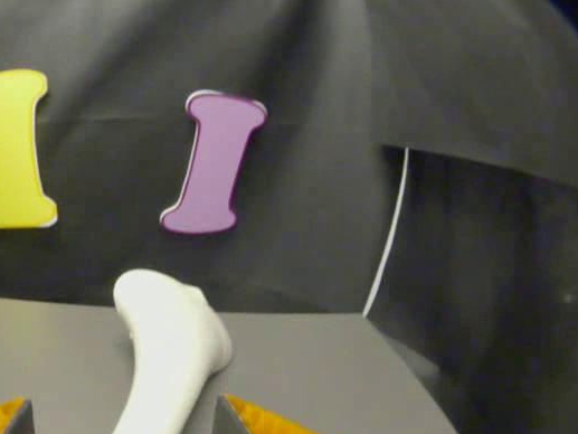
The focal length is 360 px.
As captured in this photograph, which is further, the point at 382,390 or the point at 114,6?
the point at 114,6

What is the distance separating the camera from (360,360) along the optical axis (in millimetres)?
310

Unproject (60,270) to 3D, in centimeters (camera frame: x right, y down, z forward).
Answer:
(-40.1, 10.5, 54.1)

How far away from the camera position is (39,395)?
0.173 m

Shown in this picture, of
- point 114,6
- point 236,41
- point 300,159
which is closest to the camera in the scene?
point 114,6

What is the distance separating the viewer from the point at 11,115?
429 mm

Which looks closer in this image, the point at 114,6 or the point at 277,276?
the point at 114,6

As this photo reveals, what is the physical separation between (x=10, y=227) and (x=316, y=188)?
1.880ft

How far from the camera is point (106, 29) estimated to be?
48.0 cm

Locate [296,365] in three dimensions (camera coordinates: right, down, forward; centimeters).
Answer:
(1.6, 14.1, 28.9)

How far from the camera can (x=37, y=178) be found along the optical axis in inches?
18.85

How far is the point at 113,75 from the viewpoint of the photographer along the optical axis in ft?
1.660

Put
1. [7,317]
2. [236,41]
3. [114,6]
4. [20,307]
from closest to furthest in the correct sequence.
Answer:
[7,317] → [20,307] → [114,6] → [236,41]

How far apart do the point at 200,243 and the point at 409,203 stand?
0.425 m

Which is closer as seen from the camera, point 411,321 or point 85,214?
point 85,214

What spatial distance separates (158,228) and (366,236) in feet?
1.362

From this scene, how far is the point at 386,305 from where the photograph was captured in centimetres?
71.9

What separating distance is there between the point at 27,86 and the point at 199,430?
1.943 ft

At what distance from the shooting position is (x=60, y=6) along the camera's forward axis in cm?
43.3

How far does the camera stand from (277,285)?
75.3cm

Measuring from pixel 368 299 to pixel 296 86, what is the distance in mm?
510

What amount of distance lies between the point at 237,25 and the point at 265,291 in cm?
61.1

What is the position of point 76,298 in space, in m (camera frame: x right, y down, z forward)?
(-0.389, 0.173, 0.569)
